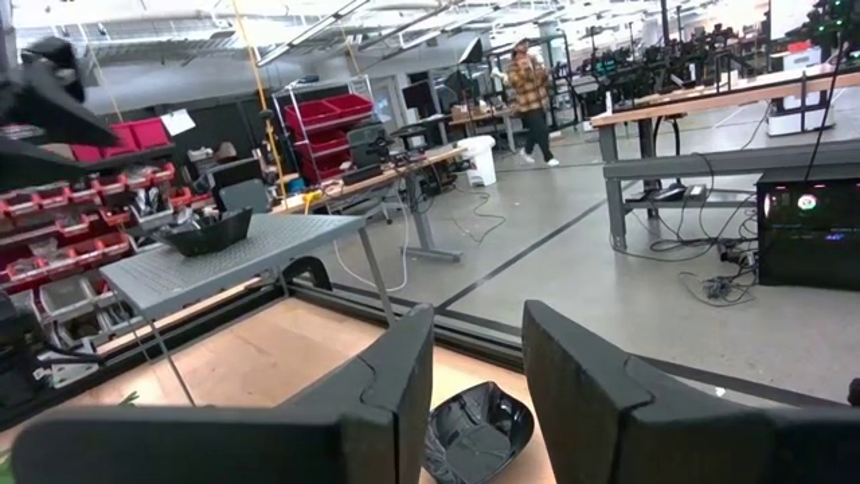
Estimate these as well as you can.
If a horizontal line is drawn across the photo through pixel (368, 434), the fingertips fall above it.
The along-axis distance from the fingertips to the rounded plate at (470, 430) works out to 6.0 in.
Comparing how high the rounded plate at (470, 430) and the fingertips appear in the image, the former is lower.
